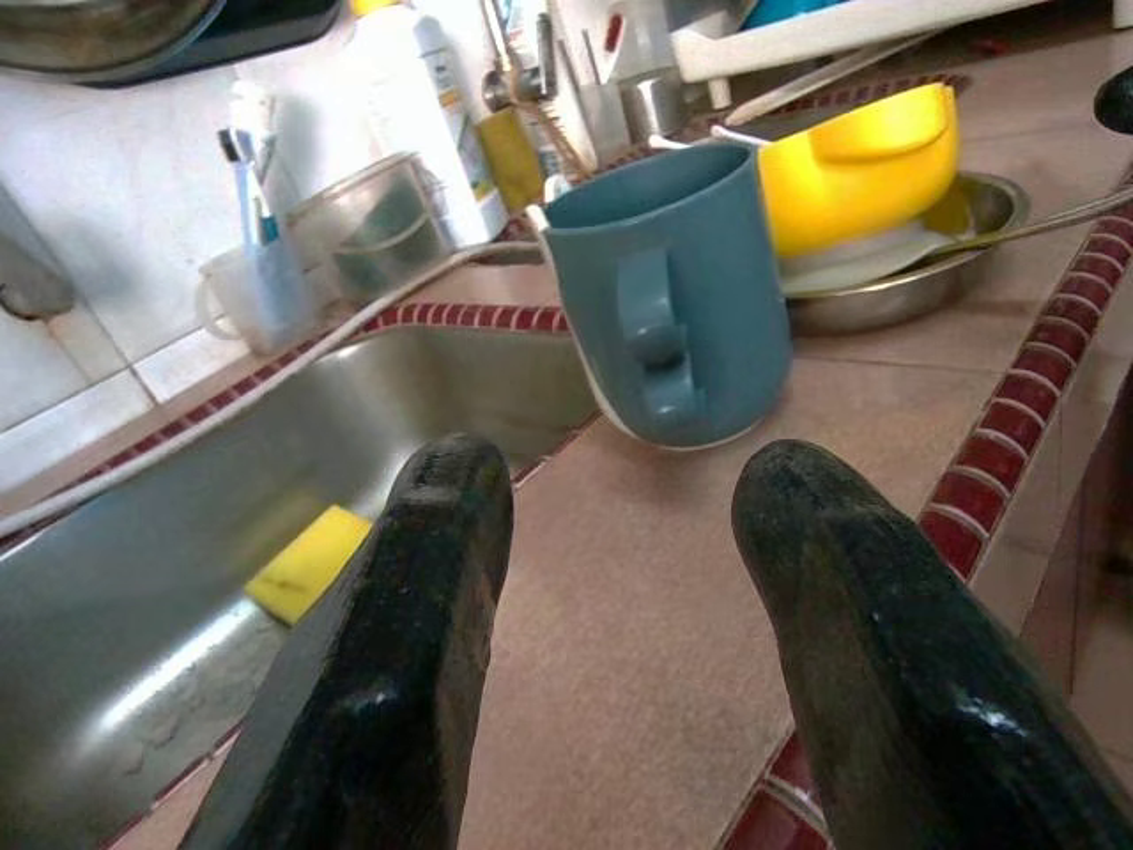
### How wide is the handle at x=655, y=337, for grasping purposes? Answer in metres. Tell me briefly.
Close to 0.018 meters.

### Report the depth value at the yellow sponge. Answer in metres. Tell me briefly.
Approximately 0.527 meters.

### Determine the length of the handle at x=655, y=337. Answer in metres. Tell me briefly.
I'd guess 0.055 meters.

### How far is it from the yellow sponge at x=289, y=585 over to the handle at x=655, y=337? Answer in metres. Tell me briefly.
roughly 0.422 meters

